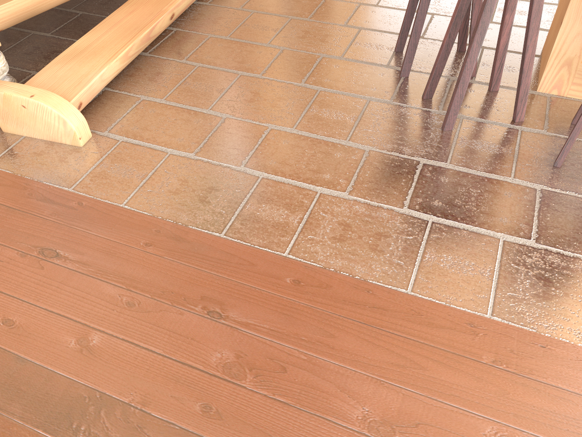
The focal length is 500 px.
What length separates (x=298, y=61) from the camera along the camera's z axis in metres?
3.20

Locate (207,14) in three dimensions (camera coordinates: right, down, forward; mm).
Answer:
(-616, -1498, 3705)

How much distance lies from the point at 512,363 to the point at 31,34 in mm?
3634

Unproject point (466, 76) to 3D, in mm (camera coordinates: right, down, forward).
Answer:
(858, -691, 2457)

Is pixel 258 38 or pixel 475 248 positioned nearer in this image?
pixel 475 248

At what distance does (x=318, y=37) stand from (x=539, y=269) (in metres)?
2.15

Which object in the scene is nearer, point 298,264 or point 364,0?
point 298,264

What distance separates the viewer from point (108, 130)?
2741 millimetres

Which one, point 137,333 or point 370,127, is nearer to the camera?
point 137,333

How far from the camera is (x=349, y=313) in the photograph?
1.89m

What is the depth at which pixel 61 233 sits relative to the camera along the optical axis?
2216mm

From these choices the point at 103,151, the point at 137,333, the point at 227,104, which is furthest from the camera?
the point at 227,104

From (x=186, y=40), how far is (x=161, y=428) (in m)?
2.64

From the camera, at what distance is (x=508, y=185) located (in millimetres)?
2352

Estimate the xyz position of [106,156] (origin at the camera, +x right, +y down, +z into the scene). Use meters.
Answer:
(-0.95, -0.32, 2.58)

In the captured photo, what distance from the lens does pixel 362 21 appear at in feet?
11.7

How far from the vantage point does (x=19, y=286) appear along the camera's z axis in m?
2.02

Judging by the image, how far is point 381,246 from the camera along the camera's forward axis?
2117 mm

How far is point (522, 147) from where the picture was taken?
8.34 feet

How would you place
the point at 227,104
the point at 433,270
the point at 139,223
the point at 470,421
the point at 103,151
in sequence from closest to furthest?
the point at 470,421, the point at 433,270, the point at 139,223, the point at 103,151, the point at 227,104

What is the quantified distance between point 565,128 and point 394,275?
1395mm

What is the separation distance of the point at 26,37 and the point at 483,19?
3017mm

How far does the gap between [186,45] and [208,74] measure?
43 centimetres
